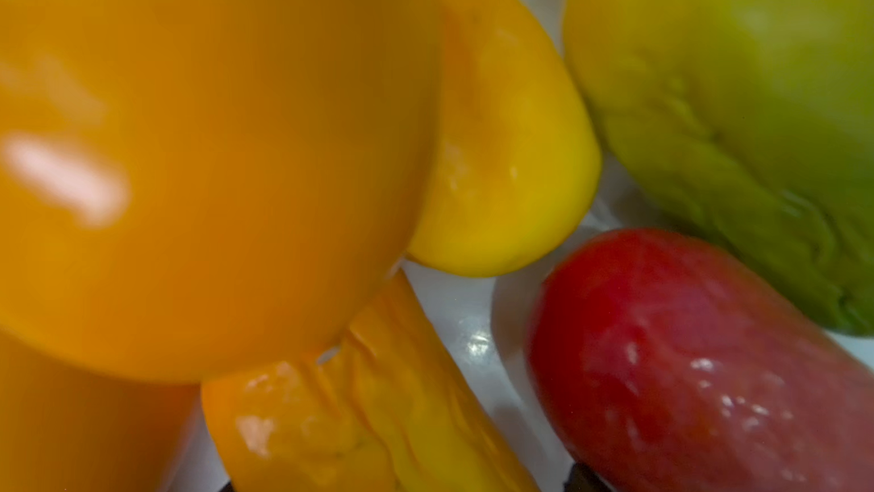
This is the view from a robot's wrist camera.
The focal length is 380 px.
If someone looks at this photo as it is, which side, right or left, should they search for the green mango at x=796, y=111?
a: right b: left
a

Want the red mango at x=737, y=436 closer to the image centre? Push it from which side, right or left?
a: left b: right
b

